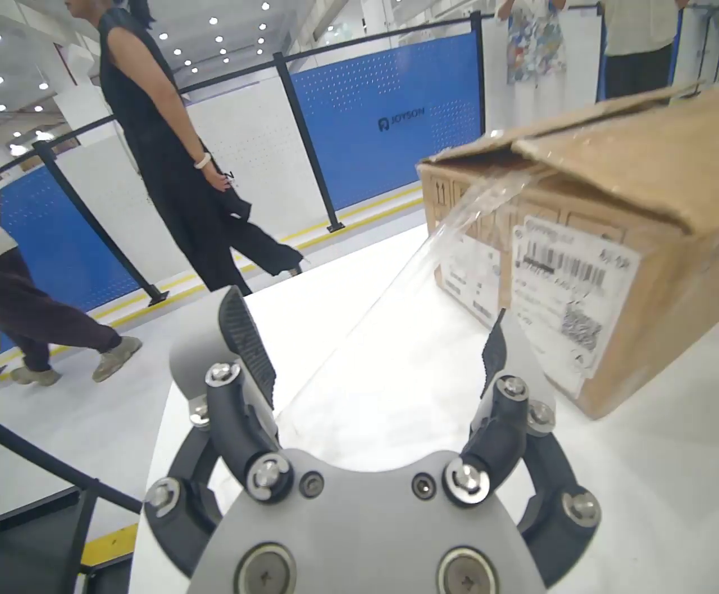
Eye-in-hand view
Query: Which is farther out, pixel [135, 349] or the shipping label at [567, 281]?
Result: pixel [135, 349]
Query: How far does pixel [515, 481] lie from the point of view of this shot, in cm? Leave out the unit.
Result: 19.5
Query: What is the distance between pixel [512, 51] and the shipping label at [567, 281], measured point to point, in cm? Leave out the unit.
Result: 279.5
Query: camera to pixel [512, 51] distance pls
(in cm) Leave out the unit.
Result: 194.2
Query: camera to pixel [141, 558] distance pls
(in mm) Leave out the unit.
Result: 195
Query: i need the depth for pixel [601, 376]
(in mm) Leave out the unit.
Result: 168
